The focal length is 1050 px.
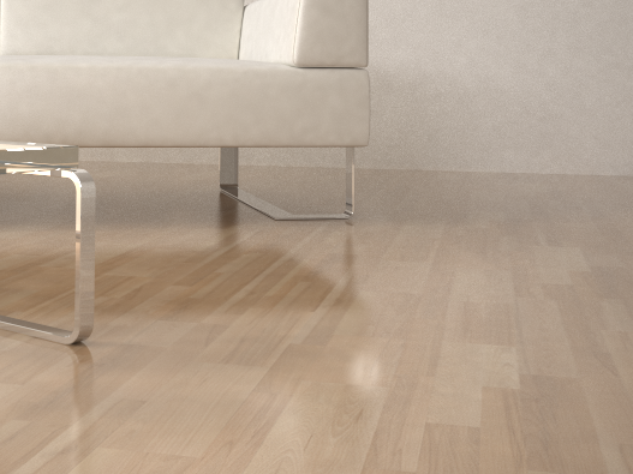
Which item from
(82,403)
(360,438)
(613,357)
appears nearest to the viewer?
(360,438)

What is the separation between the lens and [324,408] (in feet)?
3.73

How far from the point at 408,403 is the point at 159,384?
0.27 meters

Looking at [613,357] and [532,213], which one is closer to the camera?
[613,357]

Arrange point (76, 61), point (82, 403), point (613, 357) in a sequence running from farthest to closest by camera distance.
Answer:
1. point (76, 61)
2. point (613, 357)
3. point (82, 403)

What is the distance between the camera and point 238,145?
2.44 metres

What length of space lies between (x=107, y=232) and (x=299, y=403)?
4.27ft

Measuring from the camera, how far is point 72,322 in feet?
4.87

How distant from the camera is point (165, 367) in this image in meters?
1.27

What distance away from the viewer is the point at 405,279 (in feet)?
6.17

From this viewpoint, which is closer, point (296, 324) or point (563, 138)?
point (296, 324)

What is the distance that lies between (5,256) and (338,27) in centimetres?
95

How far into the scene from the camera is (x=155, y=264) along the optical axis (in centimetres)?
196

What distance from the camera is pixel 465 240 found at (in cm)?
235

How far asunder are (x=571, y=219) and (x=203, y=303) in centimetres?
141

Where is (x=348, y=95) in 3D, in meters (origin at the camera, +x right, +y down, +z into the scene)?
(0.08, -0.33, 2.49)

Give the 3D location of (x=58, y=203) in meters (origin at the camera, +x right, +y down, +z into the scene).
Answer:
(-0.71, -0.09, 2.89)

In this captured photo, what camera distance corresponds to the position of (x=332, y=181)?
3.69 meters

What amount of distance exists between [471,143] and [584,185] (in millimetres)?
617

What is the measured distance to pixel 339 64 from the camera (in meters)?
2.47

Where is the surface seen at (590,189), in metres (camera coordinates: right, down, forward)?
(0.89, -0.17, 3.59)

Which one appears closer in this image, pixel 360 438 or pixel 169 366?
pixel 360 438

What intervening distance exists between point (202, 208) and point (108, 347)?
1.51 meters
